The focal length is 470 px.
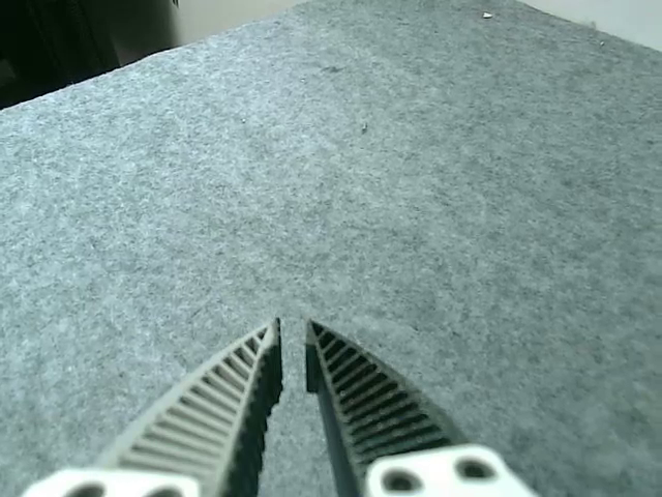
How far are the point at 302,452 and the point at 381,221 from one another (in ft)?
0.407

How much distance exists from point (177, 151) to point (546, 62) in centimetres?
28.0

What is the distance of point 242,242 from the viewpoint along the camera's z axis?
0.244 m

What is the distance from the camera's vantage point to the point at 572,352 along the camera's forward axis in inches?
7.87

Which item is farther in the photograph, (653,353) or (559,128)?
(559,128)

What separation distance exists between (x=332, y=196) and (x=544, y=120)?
0.156 meters

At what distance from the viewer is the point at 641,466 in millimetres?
170

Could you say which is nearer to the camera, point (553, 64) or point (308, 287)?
point (308, 287)

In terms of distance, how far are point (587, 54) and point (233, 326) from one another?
13.50 inches

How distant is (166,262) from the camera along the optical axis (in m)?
0.237

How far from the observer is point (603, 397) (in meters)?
0.187

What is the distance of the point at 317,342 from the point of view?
0.119 meters

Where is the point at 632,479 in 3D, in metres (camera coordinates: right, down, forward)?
(0.109, 0.083, 0.168)

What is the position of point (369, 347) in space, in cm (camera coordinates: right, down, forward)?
(1.8, 4.2, 20.4)

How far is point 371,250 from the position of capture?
23.9 centimetres

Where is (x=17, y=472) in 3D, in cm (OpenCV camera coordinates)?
(-11.7, 8.3, 17.4)

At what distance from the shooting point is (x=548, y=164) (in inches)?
11.02

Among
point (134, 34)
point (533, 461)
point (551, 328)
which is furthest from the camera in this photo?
point (134, 34)

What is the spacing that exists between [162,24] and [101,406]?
1045 mm

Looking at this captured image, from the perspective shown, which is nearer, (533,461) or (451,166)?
(533,461)

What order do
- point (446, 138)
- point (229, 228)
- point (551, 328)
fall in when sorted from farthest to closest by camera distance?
point (446, 138), point (229, 228), point (551, 328)

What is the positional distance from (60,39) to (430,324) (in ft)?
3.248

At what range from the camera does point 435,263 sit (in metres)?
0.232
